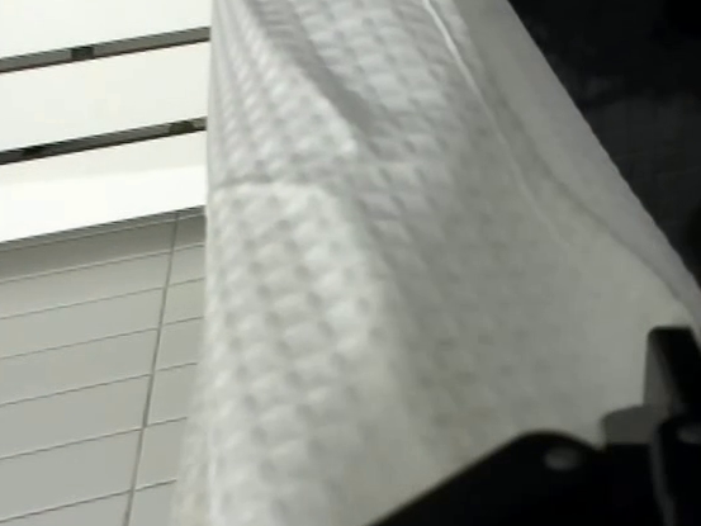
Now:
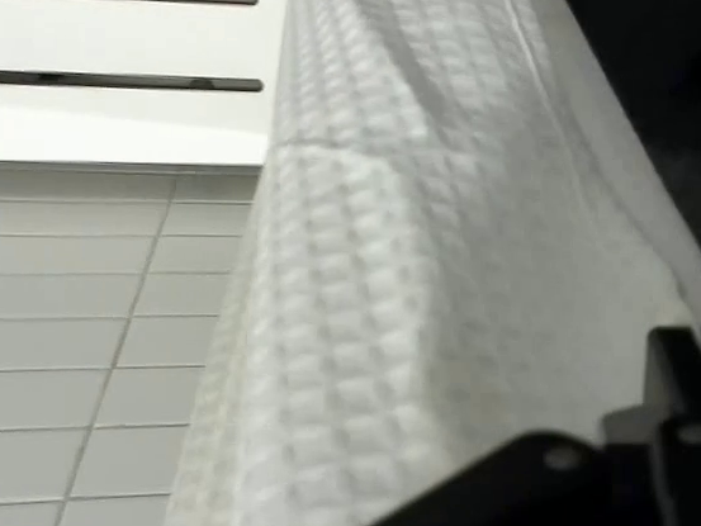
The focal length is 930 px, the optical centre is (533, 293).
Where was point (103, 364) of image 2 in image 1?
[135, 424]
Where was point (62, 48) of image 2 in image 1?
[37, 120]
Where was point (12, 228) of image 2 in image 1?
[25, 306]
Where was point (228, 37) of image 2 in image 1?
[196, 76]
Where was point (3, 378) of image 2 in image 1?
[41, 456]
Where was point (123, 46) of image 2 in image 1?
[95, 106]
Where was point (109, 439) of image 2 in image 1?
[154, 497]
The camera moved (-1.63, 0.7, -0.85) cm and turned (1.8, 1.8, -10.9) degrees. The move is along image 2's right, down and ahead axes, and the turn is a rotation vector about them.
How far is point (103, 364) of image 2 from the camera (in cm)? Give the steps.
In image 1: (135, 424)
Lens distortion: small
With the camera's turn undone = (135, 424) rotated by (-1.8, -1.8, 10.9) degrees = (78, 374)
Disparity in x = 78 − 103 = -25 px
Pixels from centre = 78 − 533 = -455 px
Depth = (focal length × move right − pixels from centre × move ahead) ÷ disparity = (930 × (-1.63) − (-455) × (-0.85)) ÷ (-25) = (-1515.9 − 386.75) ÷ (-25) = -1902.65 ÷ (-25) = 76.1 cm
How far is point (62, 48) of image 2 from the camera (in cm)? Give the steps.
In image 1: (37, 120)
Lens distortion: small
With the camera's turn undone = (37, 120) rotated by (-1.8, -1.8, 10.9) degrees = (42, 53)
Disparity in x = 42 − 62 = -20 px
Pixels from centre = 42 − 533 = -491 px
Depth = (focal length × move right − pixels from centre × move ahead) ÷ disparity = (930 × (-1.63) − (-491) × (-0.85)) ÷ (-20) = (-1515.9 − 417.35) ÷ (-20) = -1933.25 ÷ (-20) = 96.7 cm
